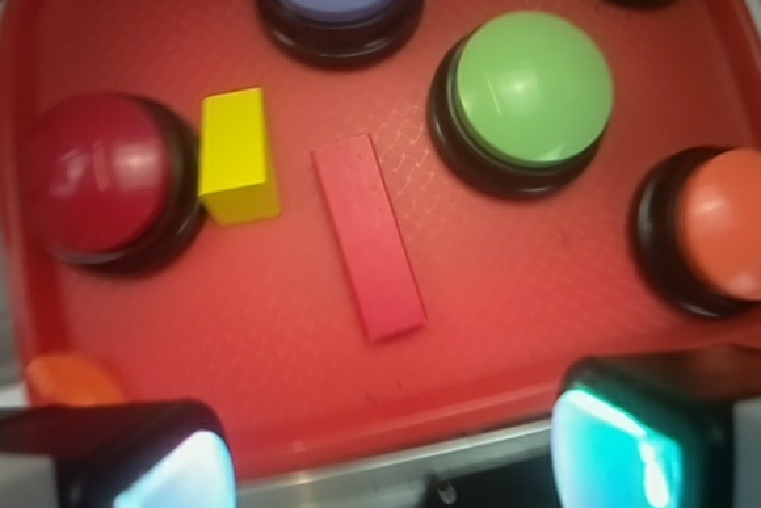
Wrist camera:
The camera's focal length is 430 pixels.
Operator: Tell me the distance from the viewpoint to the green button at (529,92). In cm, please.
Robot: 18.8 cm
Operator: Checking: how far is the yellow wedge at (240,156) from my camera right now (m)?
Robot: 0.196 m
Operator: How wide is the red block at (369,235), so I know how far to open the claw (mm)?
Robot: 28 mm
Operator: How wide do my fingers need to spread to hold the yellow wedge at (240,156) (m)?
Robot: 0.032 m
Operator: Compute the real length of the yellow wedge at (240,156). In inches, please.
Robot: 2.5 in
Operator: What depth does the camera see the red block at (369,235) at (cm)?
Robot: 20.1 cm
